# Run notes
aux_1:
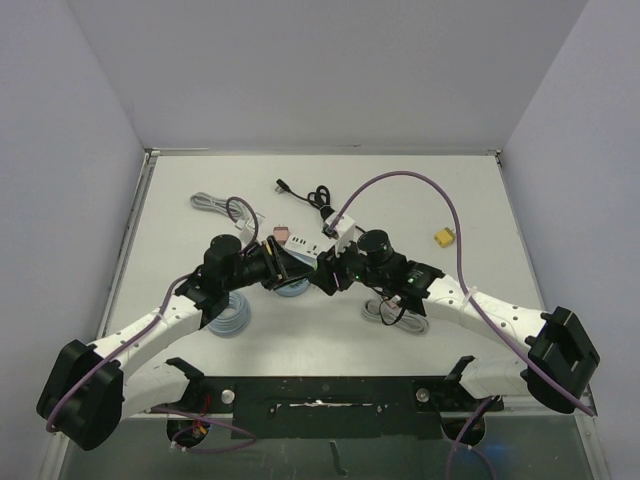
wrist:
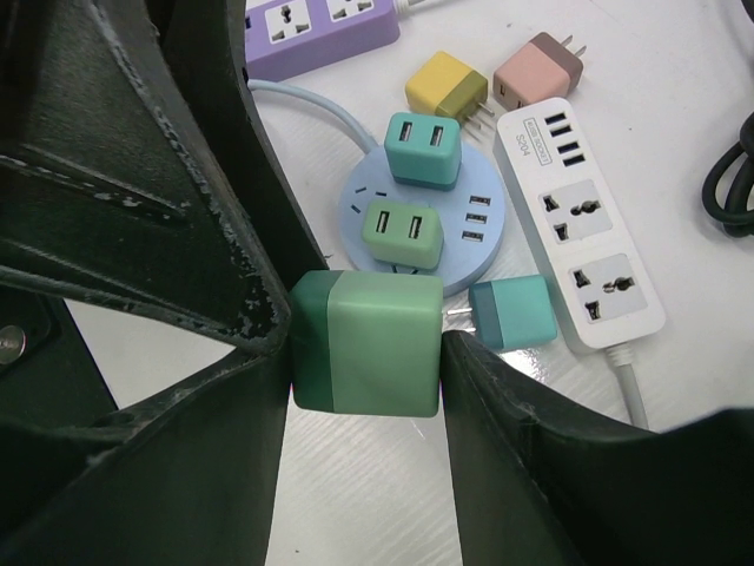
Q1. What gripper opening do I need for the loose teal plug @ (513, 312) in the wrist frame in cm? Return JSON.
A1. {"answer_cm": 4.5}

